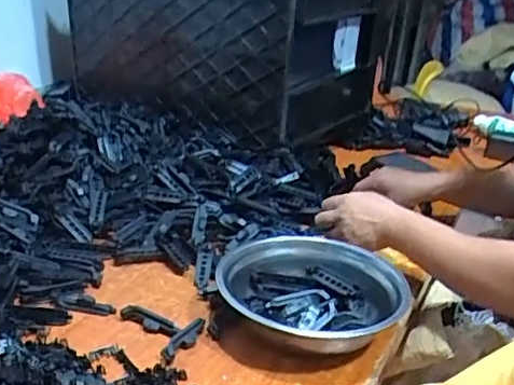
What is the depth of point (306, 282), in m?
0.65
